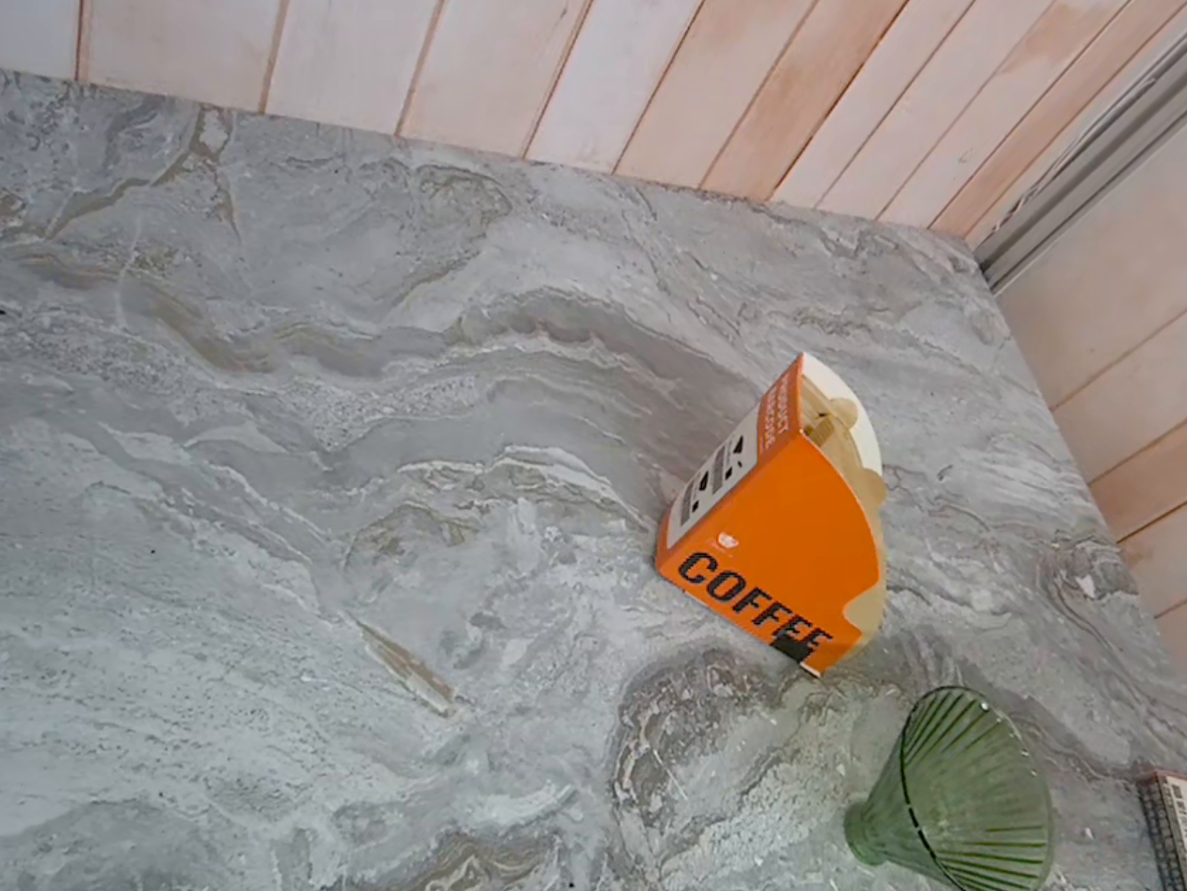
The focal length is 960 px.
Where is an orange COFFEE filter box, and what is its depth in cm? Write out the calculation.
Pixel: (769, 535)
Opposite edges: (718, 451), (884, 573)
Size in the image = √((884 - 718)² + (573 - 451)²) = 206 px
Actual size ≈ 9.6 cm
Distance = focal length × actual size / size in the image = 960 × 9.6 / 206 = 44.7 cm
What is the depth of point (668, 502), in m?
0.518
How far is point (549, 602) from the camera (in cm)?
45.0
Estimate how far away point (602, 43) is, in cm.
52.7
